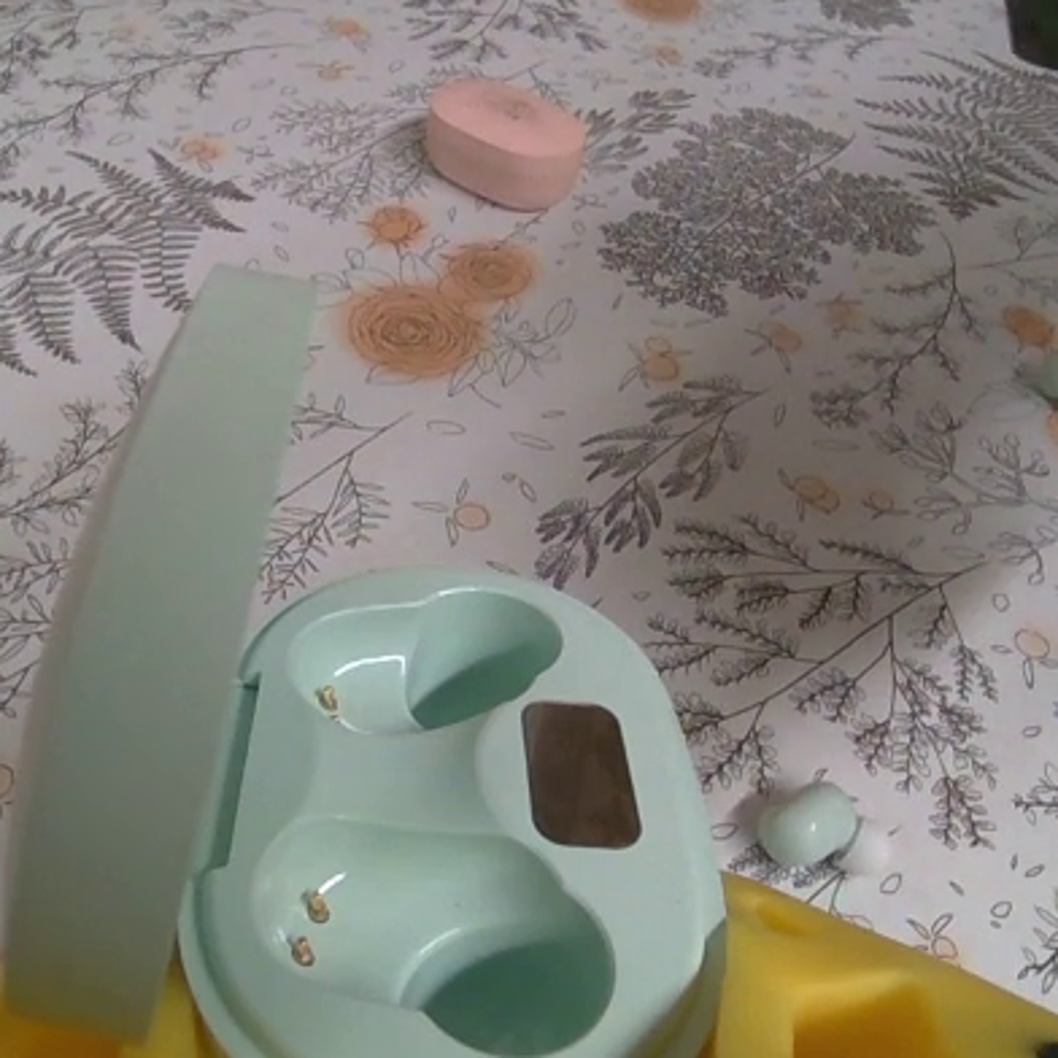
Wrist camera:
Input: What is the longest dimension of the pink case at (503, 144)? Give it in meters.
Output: Around 0.057 meters, longest side.
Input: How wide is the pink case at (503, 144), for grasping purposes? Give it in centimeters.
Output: I'd estimate 4.0 centimeters.
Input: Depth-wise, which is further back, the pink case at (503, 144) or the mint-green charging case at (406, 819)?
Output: The pink case.
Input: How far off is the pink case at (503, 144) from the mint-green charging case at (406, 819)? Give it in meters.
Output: Around 0.321 meters, point to point.
